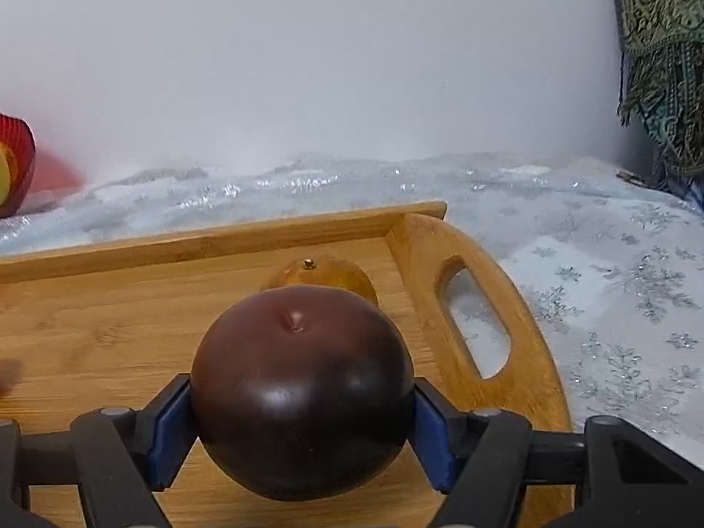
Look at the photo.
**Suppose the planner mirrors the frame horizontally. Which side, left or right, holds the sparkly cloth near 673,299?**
left

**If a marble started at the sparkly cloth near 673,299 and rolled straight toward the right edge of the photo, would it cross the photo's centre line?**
no

